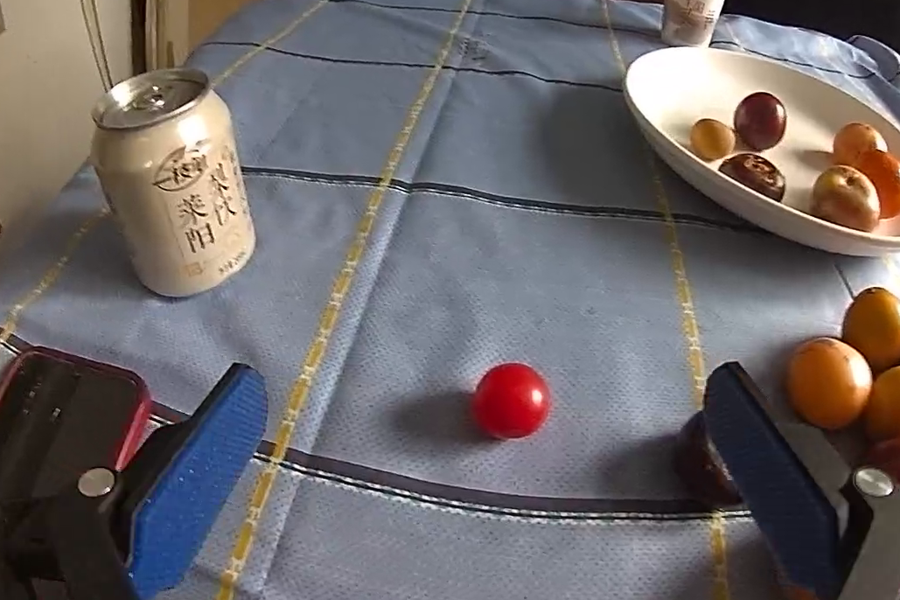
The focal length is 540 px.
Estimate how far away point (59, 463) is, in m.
0.14
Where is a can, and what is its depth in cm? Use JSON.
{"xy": [164, 155], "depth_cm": 17.9}
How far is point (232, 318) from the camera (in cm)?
21.5
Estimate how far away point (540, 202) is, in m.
0.29
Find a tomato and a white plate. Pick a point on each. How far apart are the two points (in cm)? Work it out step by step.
Tomato: pixel (514, 395), depth ≈ 17.5 cm
White plate: pixel (674, 87), depth ≈ 39.0 cm
Gap in the image plane ≈ 21.2 cm
Depth gap = 39.0 - 17.5 = 21.5 cm
Distance = √(gap in the image plane² + depth gap²) = √(21.2² + 21.5²) = 30.2 cm
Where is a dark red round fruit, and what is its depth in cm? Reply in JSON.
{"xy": [762, 119], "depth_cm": 33.0}
